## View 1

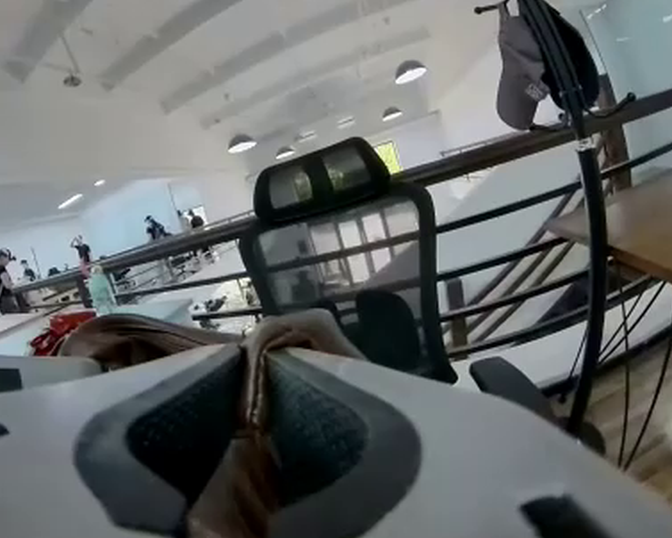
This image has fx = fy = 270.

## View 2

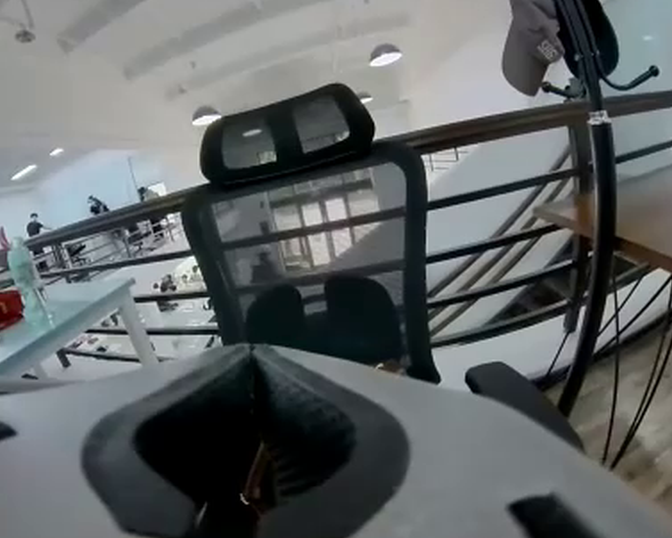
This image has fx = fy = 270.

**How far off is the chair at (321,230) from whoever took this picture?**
About 1.8 ft from the camera.

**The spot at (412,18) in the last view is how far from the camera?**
Around 11.5 ft.

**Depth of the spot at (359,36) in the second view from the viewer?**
12.3 ft.

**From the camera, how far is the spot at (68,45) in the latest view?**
Its depth is about 5.1 ft.

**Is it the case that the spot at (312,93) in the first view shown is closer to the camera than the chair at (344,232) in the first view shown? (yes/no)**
No.

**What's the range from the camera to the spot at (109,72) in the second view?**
Looks like 8.5 ft.

